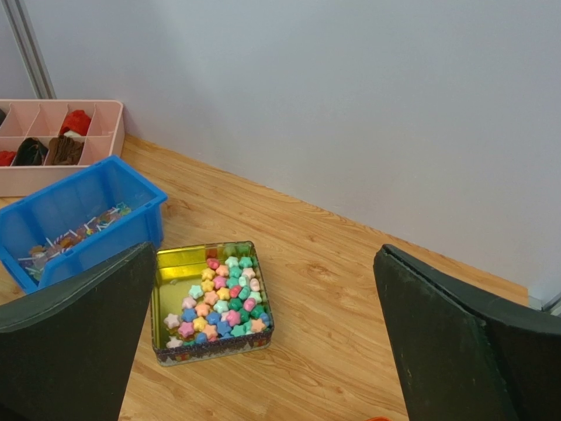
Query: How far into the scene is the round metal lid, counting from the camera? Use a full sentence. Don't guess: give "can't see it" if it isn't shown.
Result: can't see it
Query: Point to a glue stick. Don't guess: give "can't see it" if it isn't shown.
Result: can't see it
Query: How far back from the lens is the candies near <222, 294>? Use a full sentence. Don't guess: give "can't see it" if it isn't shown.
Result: The depth of the candies near <222, 294> is 60.5 centimetres.
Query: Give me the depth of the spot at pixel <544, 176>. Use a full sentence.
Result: The z-distance from the camera to the spot at pixel <544, 176> is 56.9 centimetres.
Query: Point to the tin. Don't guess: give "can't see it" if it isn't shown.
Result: <181, 268>
